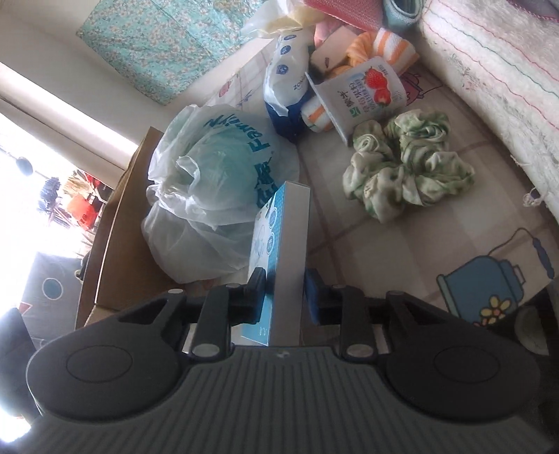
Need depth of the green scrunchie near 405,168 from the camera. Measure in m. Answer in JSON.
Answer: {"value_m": 0.142}
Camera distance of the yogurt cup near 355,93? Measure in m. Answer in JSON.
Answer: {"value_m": 0.172}
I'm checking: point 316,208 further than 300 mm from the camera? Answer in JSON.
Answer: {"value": false}
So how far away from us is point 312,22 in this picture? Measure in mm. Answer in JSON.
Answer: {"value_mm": 217}
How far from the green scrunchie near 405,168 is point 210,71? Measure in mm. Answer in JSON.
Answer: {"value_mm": 2050}
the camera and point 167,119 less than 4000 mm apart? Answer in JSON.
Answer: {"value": true}
